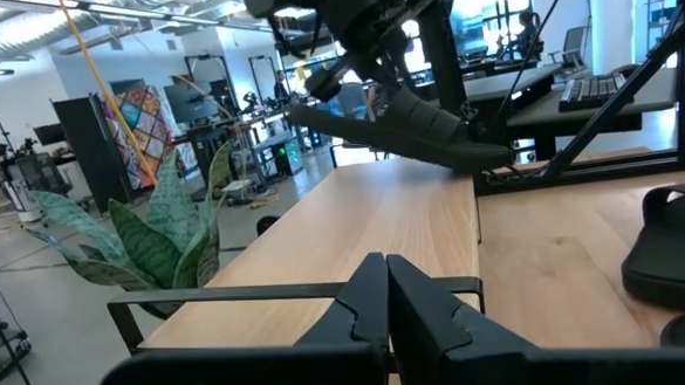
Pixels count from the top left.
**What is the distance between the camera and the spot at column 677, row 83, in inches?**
Maybe 23.7 inches.

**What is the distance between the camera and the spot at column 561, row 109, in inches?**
Maybe 35.5 inches.

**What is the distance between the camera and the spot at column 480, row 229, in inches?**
Maybe 23.0 inches.

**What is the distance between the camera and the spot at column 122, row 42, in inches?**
Maybe 174.2 inches.

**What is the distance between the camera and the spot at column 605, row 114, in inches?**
Maybe 24.5 inches.

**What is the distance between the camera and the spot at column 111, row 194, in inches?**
Maybe 153.9 inches.

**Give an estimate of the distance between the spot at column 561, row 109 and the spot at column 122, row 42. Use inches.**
Approximately 193.4 inches.

